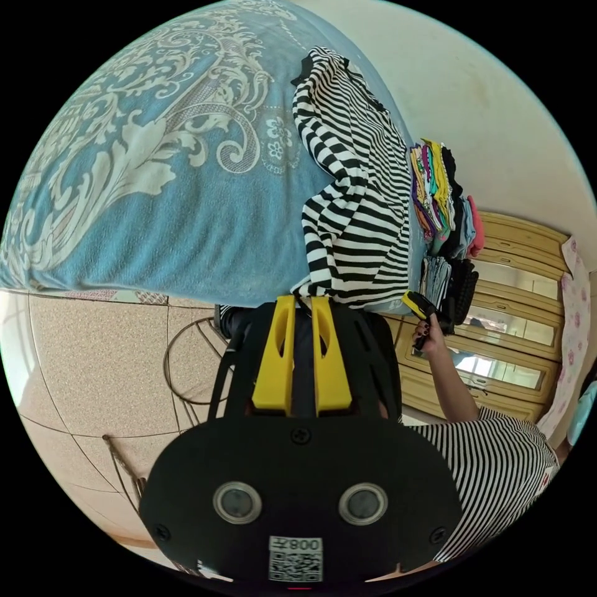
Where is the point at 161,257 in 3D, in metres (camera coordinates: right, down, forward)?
(-0.101, -0.034, 0.101)

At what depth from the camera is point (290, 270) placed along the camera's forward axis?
191 millimetres

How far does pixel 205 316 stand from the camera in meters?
0.695

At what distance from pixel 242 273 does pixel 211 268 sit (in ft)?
0.100

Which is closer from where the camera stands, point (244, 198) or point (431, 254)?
point (244, 198)

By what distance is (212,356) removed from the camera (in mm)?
762

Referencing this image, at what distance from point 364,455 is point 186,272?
0.155 metres

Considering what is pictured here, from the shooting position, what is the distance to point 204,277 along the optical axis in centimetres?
13.4

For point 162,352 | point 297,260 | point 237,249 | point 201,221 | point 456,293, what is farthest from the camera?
point 456,293

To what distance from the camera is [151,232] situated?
0.088 metres

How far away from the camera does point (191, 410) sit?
704 mm

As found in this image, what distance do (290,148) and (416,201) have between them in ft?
2.710

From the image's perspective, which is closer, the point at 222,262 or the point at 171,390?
the point at 222,262

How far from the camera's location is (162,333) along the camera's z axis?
569 millimetres

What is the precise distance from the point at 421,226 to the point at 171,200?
1.158m

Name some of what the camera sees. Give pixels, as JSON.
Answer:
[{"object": "blue patterned cover", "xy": [155, 174]}, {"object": "wooden wardrobe", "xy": [516, 298]}]

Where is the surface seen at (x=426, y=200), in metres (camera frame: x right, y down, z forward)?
(0.590, -0.481, 0.606)

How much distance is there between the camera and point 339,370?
7.4 cm
